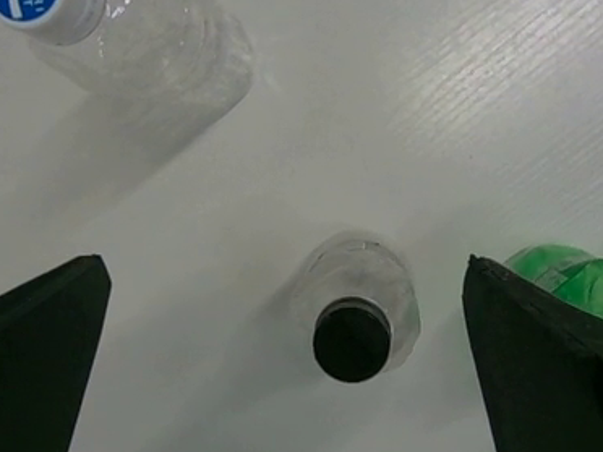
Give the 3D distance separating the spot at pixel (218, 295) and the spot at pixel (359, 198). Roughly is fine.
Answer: 11 cm.
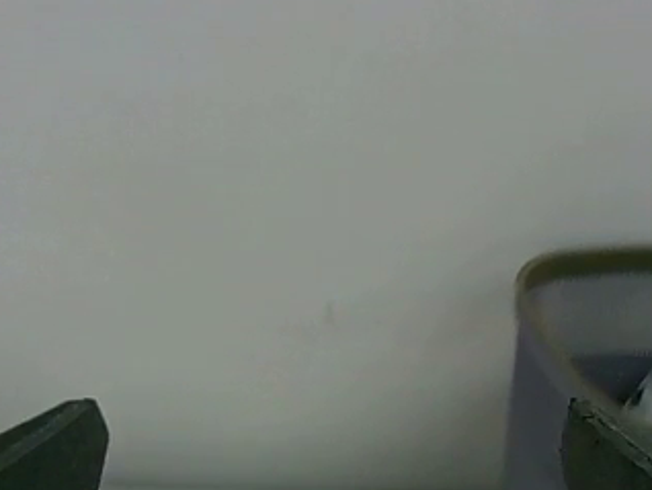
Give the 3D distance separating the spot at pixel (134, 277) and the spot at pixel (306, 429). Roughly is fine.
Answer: 24 cm.
